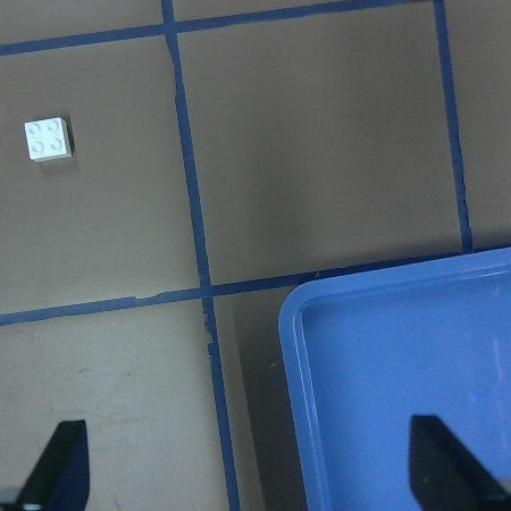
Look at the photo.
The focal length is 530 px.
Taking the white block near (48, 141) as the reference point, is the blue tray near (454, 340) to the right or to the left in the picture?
right
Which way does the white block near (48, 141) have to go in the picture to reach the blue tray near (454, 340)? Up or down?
down
